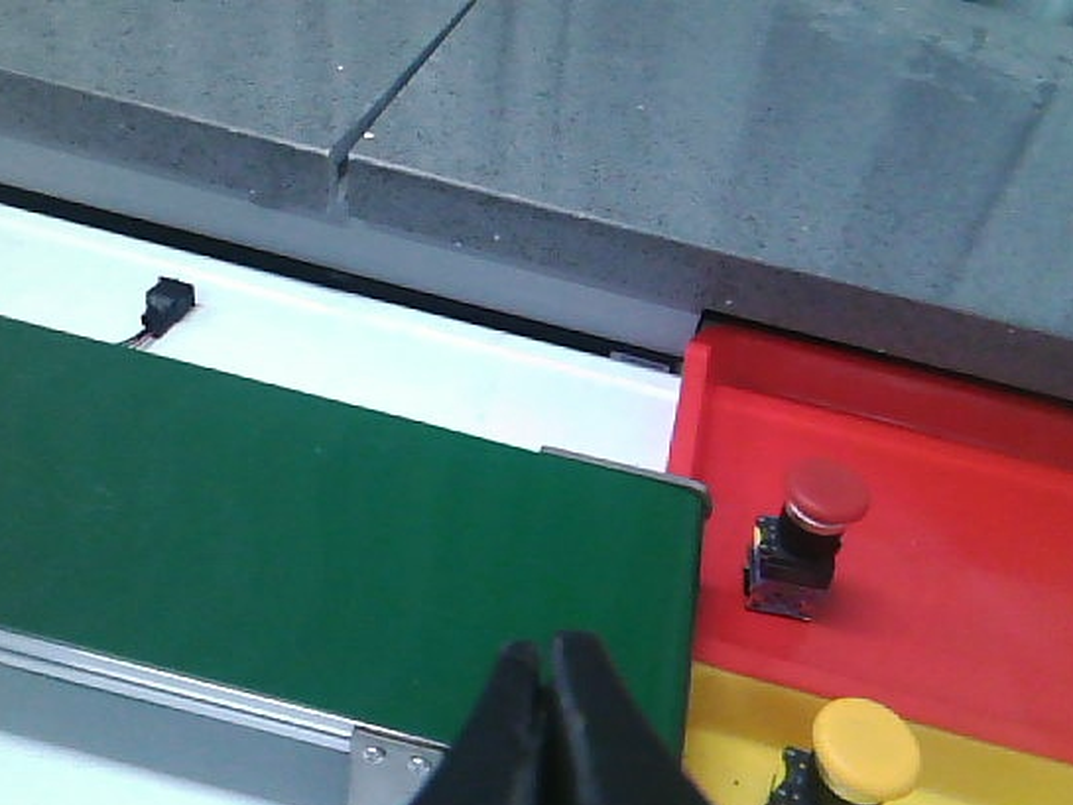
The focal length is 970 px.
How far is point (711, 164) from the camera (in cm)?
61.9
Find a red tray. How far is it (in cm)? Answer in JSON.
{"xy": [1005, 599], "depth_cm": 50.9}
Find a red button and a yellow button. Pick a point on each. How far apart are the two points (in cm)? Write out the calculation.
Red button: at (829, 493), depth ≈ 43.2 cm
Yellow button: at (865, 746), depth ≈ 33.8 cm
Difference across the image ≈ 8.5 cm
Depth difference = 43.2 - 33.8 = 9.4 cm
Straight-line distance = sqrt(difference across the image^2 + depth difference^2) = sqrt(8.5^2 + 9.4^2) = 12.7 cm
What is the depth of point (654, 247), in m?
0.543
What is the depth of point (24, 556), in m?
0.345
